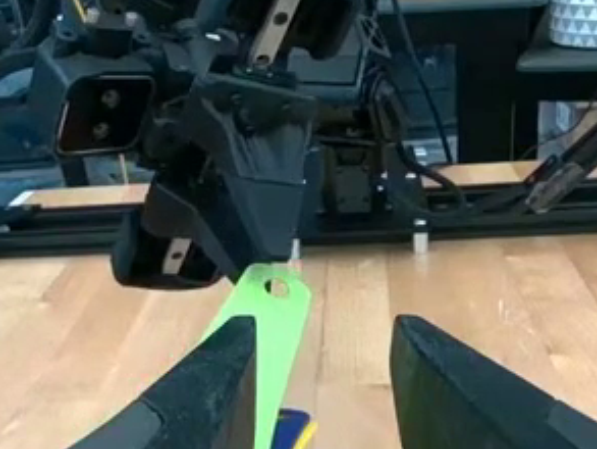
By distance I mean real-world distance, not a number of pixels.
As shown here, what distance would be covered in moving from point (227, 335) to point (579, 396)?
341 mm

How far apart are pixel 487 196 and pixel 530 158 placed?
409 mm

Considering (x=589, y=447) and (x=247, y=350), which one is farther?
(x=247, y=350)

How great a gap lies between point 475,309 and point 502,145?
52.2cm

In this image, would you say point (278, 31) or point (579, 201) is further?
point (579, 201)

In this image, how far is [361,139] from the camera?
542 millimetres

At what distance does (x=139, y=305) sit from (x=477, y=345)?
0.838ft

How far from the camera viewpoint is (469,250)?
550 mm

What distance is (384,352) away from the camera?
43.6 cm

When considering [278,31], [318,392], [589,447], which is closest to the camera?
[589,447]

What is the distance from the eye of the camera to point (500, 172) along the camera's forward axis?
677 millimetres

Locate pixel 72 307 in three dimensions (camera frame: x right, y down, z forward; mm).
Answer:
(-182, 66, 519)

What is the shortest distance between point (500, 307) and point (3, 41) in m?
2.006

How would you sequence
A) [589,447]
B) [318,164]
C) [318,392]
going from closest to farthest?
[589,447] < [318,392] < [318,164]

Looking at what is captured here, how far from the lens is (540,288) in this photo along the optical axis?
0.487 metres

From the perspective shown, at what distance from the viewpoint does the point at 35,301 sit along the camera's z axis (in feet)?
1.739

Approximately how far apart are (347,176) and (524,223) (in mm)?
152

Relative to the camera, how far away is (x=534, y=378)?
0.399 m

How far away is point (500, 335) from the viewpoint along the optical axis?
0.442m

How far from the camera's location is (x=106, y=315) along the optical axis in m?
0.503

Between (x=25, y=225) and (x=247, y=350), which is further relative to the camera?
(x=25, y=225)

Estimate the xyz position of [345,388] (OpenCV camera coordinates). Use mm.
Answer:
(28, 100, 405)

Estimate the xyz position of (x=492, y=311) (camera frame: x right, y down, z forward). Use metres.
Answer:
(0.134, 0.060, 0.467)
